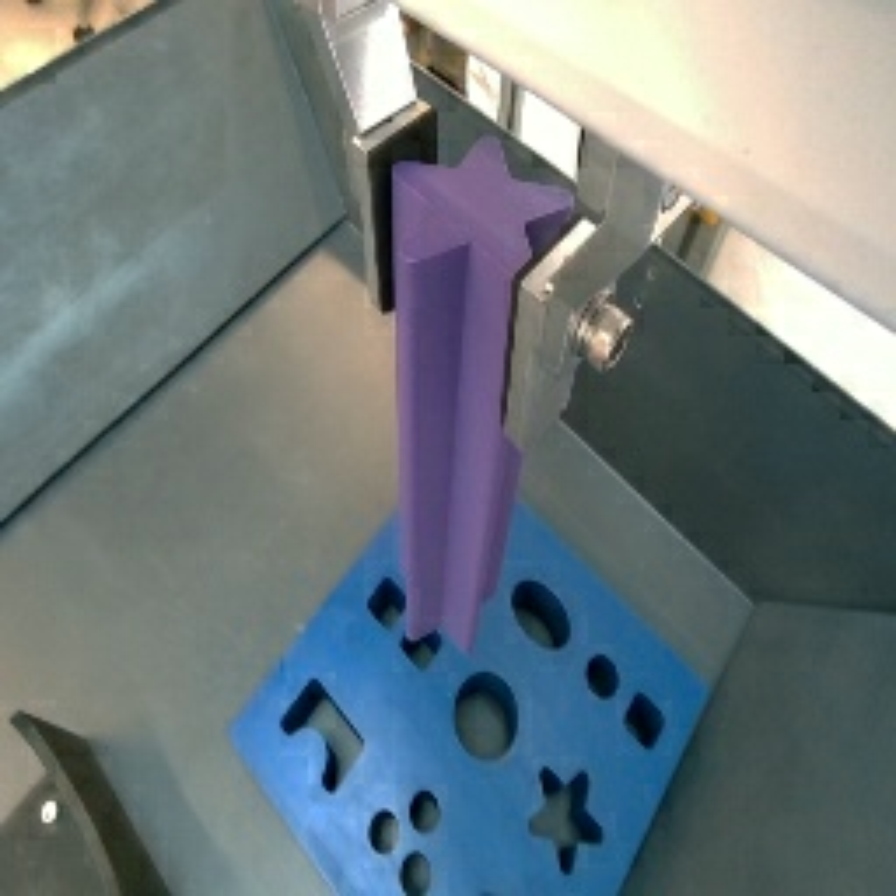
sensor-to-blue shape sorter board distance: 0.349 metres
